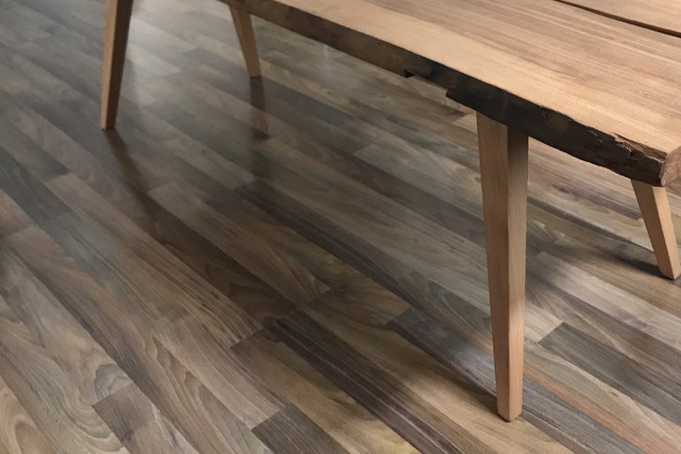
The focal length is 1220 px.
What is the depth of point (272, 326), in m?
2.009
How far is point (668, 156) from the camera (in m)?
1.556
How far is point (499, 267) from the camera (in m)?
1.792
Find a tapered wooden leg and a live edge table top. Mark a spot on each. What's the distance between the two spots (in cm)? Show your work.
Tapered wooden leg: at (506, 252), depth: about 177.8 cm
Live edge table top: at (490, 20), depth: about 182.6 cm
Offset across the image: about 34.1 cm
Depth offset = 182.6 - 177.8 = 4.8 cm
Total distance = sqrt(offset across the image^2 + depth offset^2) = sqrt(34.1^2 + 4.8^2) = 34.4 cm
